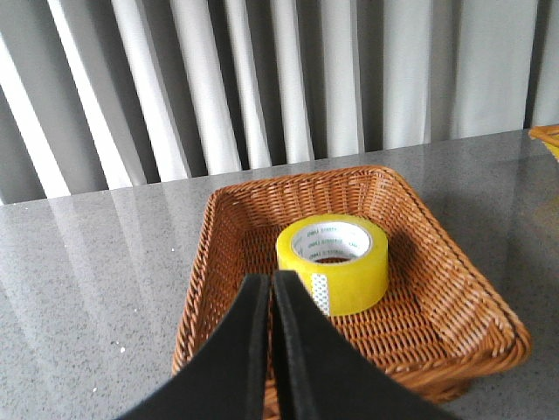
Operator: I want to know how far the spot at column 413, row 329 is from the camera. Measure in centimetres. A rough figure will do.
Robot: ~37 cm
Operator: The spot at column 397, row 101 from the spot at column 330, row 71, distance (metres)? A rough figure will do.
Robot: ~0.13 m
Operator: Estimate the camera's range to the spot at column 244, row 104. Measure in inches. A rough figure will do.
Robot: ~29 in
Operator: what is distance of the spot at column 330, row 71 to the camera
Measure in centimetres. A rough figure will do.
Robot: ~73 cm
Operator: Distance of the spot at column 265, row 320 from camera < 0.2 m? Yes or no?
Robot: yes
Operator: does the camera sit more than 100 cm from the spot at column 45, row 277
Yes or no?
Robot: no
